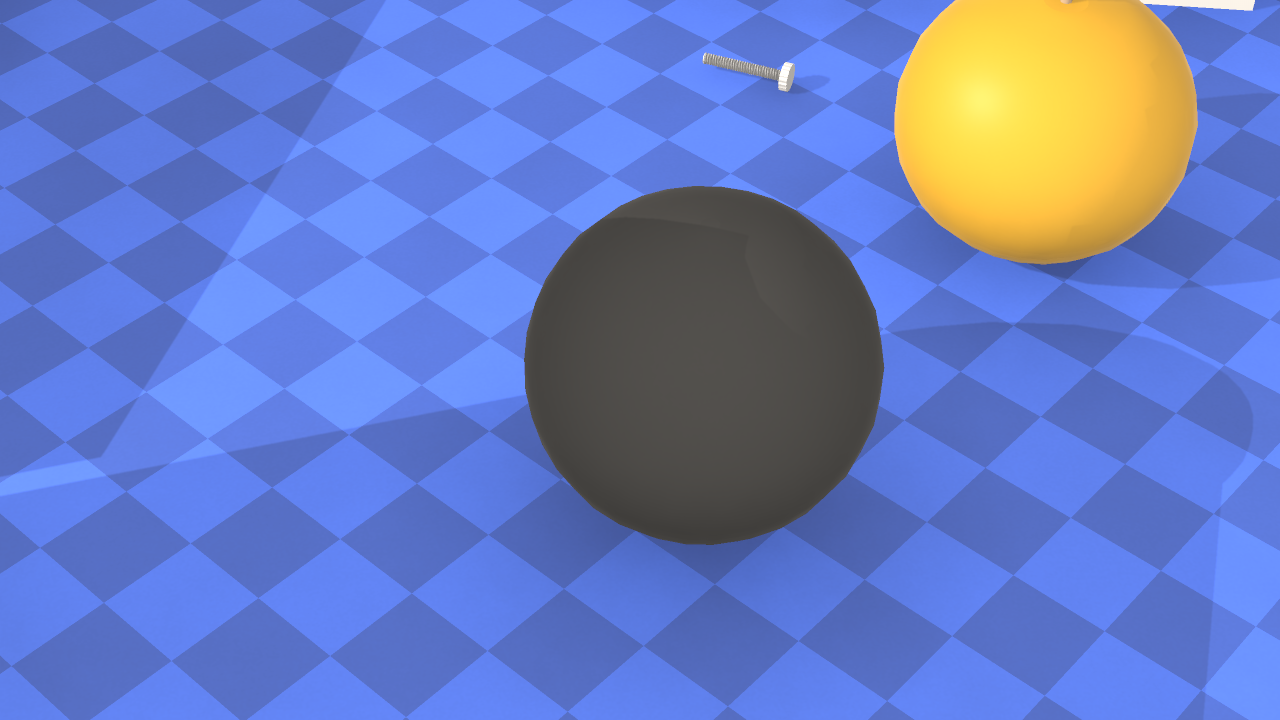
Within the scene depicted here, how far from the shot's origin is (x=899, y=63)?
1.606ft

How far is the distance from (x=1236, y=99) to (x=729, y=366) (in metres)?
0.219

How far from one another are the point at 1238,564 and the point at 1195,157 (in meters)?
0.133

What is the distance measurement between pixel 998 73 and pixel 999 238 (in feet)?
0.119

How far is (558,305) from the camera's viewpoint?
337 mm

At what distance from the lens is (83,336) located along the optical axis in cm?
40.7

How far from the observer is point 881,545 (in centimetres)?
36.6

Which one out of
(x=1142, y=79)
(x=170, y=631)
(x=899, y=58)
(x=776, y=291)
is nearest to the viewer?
(x=776, y=291)

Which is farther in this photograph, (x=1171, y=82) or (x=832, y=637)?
(x=1171, y=82)

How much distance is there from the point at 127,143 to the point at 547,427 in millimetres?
172

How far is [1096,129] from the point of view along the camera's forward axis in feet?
1.275

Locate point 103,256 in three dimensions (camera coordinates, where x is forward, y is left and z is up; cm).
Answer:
(42.7, 12.1, 2.3)

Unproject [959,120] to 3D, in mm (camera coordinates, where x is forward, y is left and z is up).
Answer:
(397, -67, 50)

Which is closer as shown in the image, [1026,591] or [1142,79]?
[1026,591]

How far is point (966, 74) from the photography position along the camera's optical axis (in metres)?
0.396

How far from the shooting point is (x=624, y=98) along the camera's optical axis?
476mm

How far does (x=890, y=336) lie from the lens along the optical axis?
41.1 cm
